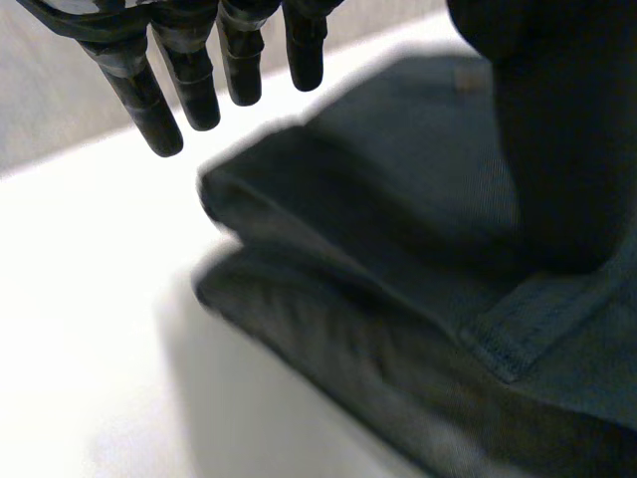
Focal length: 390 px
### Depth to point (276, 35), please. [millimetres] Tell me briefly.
Measured from the camera, point (276, 35) is 628 mm away.

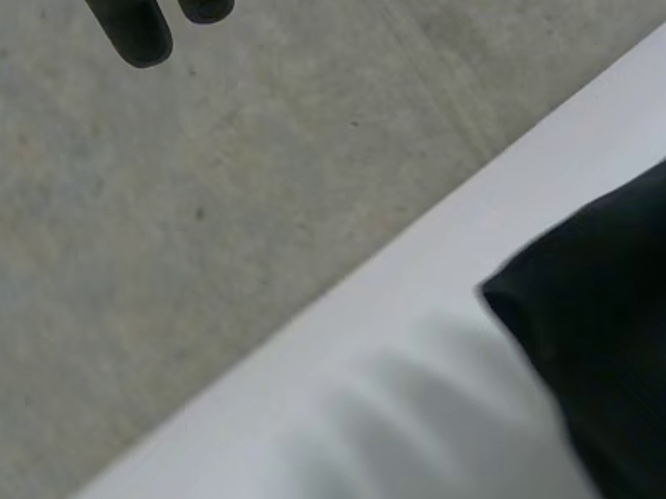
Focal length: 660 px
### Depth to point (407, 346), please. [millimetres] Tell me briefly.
Measured from the camera, point (407, 346) is 327 mm away.

